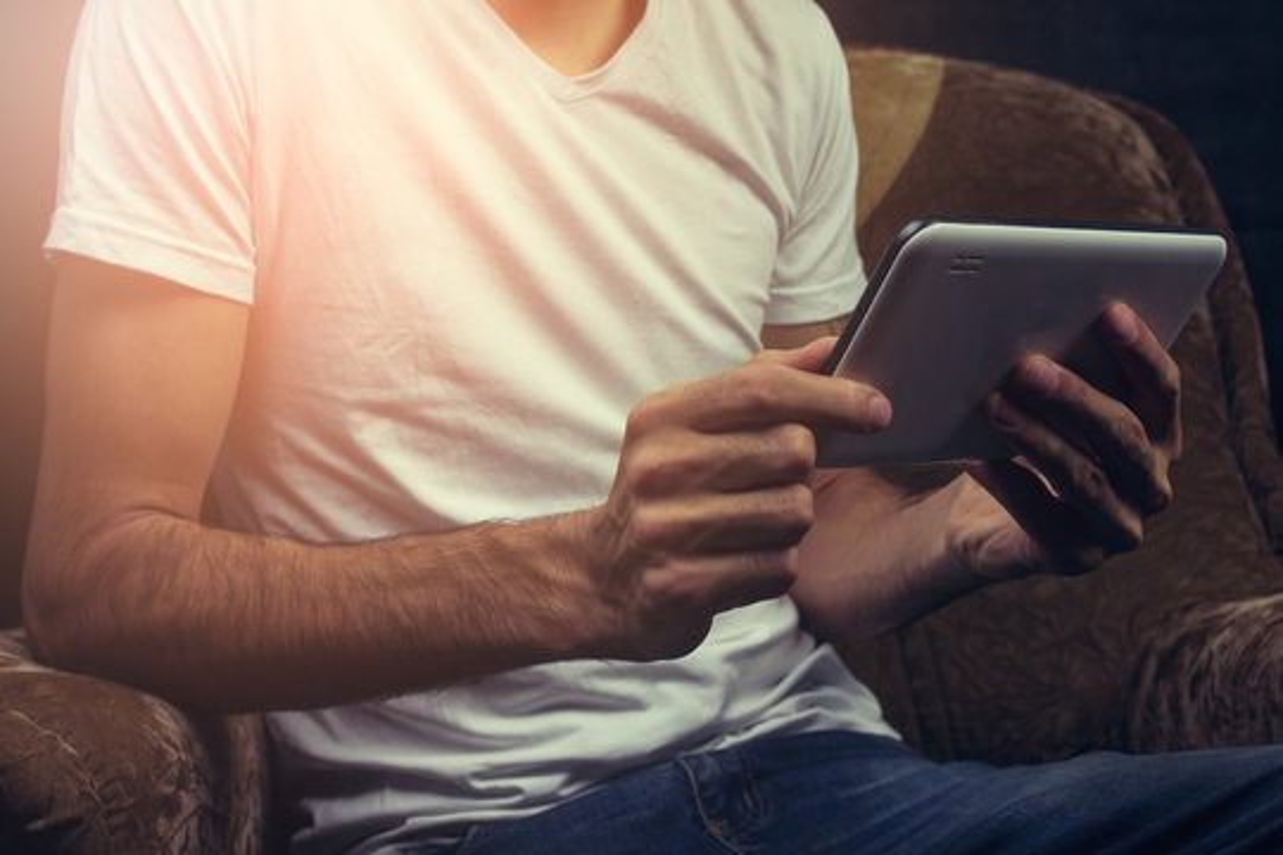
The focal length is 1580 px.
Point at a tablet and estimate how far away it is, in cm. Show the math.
Position in the image: (999, 321)
Endpoints: (818, 440), (1217, 236)
Size in the image = √((1217 - 818)² + (440 - 236)²) = 448 px
Physical size ≈ 18.0 cm
Depth = focal length · physical size / size in the image = 1580 · 18.0 / 448 = 63.5 cm
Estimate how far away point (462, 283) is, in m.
0.74
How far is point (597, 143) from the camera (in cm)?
79.0
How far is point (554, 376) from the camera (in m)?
0.76
